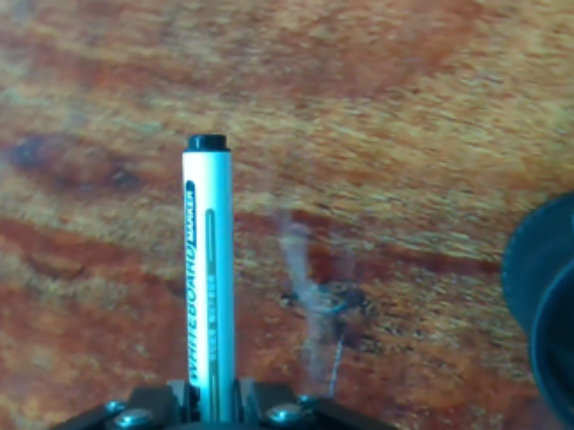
est. distance the surface at (296, 179) to the surface at (417, 230): 6.6 centimetres.
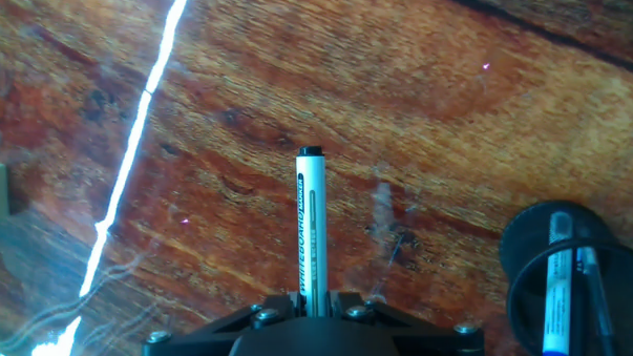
est. distance the surface at (417, 99) to the surface at (423, 68): 2.4 centimetres.
